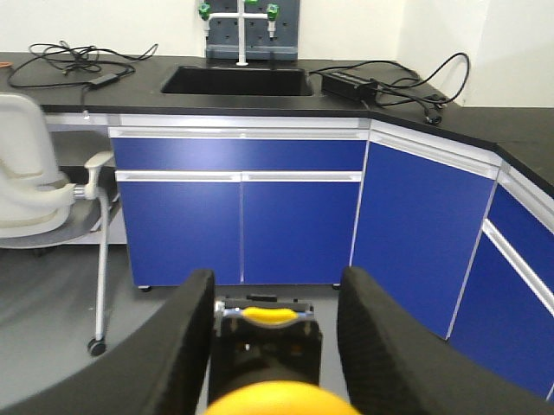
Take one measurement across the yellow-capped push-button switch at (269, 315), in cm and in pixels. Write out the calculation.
Real size: about 1.3 cm
Opposite edges: (242, 314), (296, 317)
Apparent size = sqrt((296 - 242)^2 + (317 - 314)^2) = 54 px
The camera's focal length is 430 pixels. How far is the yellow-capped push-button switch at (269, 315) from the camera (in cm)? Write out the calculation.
Distance = focal length * real size / apparent size = 430 * 1.3 / 54 = 10.4 cm
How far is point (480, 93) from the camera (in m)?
1.326
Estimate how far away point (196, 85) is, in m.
1.753
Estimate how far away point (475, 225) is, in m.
1.199
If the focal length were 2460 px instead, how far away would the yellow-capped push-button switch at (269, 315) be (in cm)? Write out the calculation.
Distance = focal length * real size / apparent size = 2460 * 1.3 / 54 = 59.2 cm
